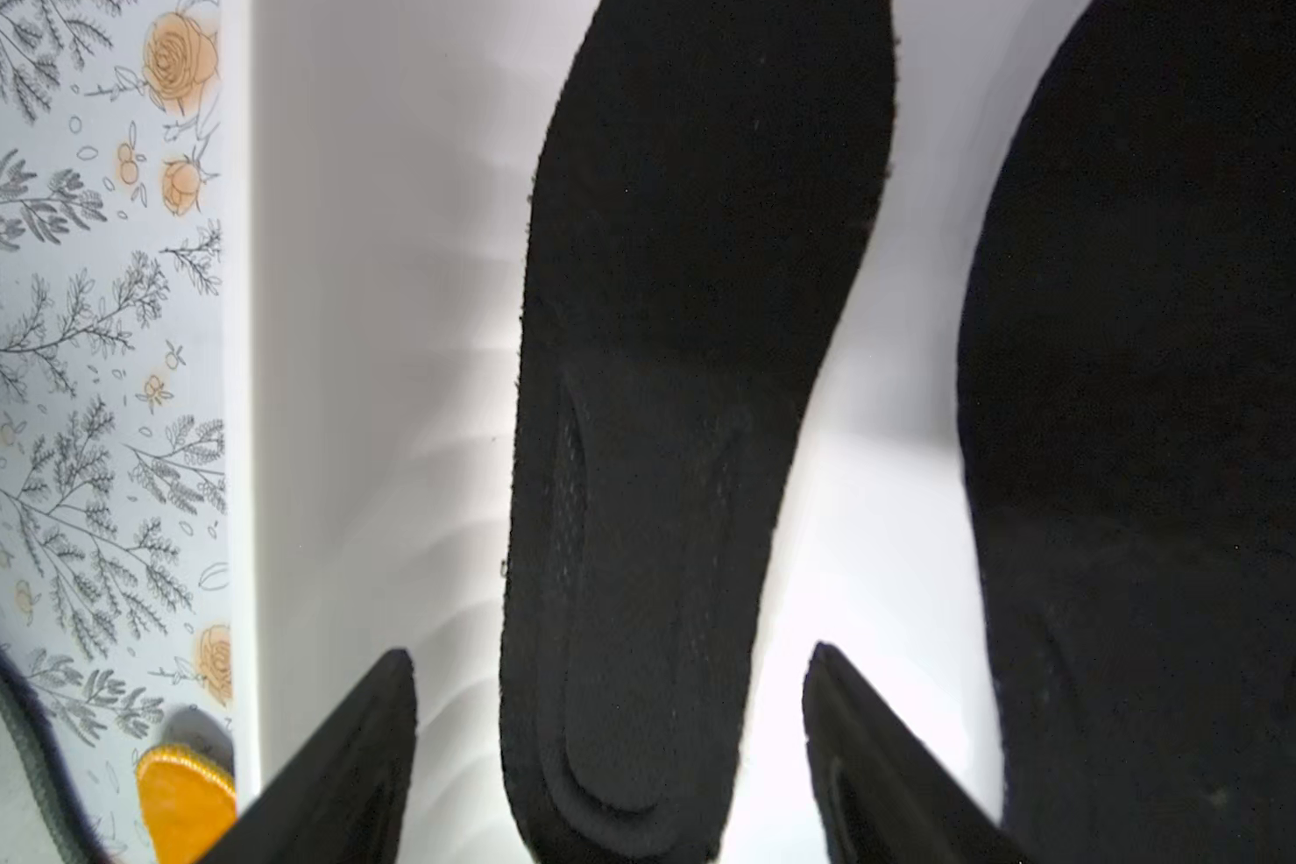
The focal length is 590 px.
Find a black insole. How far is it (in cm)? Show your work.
Pixel: (715, 145)
Opposite edges: (523, 309), (812, 381)
Size in the image = √((812 − 523)² + (381 − 309)²) = 298 px
Actual size ≈ 6.9 cm
Distance = focal length × actual size / size in the image = 590 × 6.9 / 298 = 13.7 cm
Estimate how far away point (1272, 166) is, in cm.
9.5
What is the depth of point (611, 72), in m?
0.132
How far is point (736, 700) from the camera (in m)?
0.142
